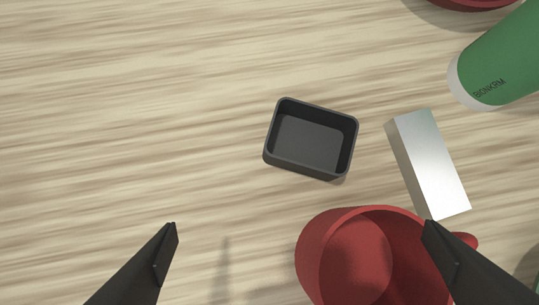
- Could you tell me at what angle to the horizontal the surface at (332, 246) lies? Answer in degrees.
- 0°
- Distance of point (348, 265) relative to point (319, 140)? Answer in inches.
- 4.0 in
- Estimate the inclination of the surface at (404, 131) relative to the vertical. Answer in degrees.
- 90°
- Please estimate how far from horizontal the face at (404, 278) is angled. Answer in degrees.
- 90°
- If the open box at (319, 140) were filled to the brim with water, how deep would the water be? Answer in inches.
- 1.4 in
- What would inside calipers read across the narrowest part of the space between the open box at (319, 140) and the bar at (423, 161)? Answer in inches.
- 1.4 in
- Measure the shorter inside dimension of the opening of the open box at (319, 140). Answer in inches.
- 1.7 in
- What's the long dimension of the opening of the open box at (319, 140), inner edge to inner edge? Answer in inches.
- 2.4 in
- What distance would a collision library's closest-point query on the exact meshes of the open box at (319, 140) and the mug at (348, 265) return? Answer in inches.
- 0.9 in
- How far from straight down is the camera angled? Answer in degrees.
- 12°
